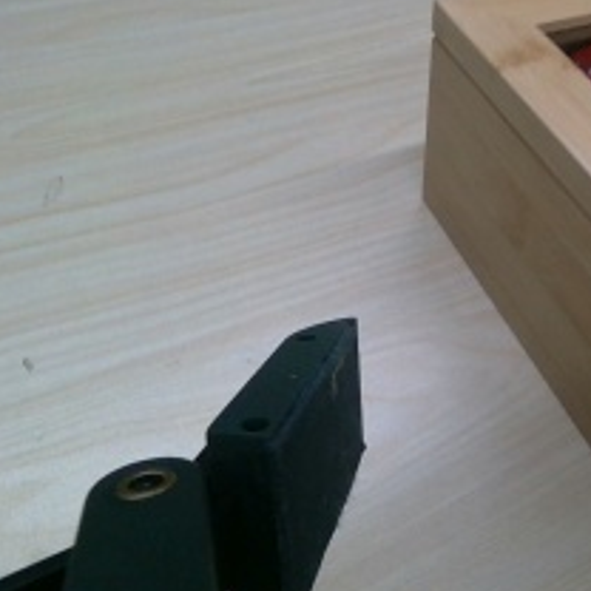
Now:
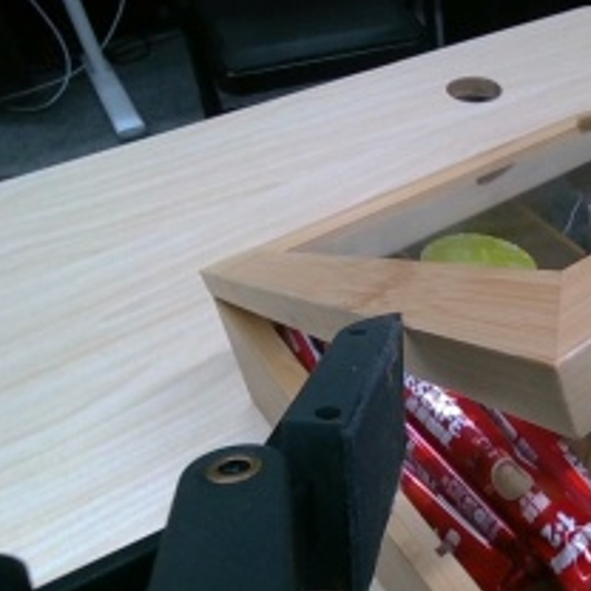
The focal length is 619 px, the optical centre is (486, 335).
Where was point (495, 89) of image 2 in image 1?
out of view
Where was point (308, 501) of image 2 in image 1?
on the gripper
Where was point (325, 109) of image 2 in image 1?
out of view
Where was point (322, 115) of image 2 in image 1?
out of view
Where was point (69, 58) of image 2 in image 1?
out of view
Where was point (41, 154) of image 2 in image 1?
out of view
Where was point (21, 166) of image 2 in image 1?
out of view
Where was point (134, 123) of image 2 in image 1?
out of view
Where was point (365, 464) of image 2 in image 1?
on the gripper
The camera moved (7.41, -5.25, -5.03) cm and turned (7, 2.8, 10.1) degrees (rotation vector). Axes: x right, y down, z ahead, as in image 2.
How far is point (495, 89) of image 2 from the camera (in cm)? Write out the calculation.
In image 1: out of view, so can't triangulate
Depth ~ 55.6 cm
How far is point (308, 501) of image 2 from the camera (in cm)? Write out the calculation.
In image 1: it moves with the camera, so can't triangulate
Depth ~ 7.4 cm
